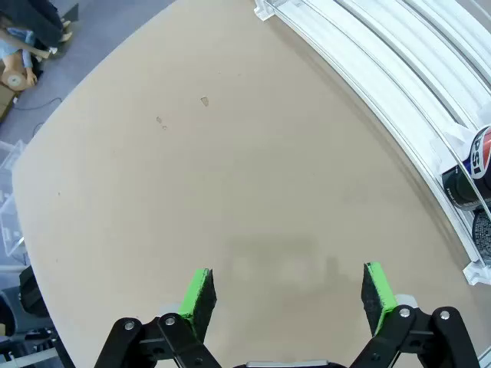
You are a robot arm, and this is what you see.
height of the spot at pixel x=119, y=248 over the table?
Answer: 0.0 cm.
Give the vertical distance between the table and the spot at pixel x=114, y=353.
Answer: 18.5 cm.
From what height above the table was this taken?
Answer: 25.4 cm.
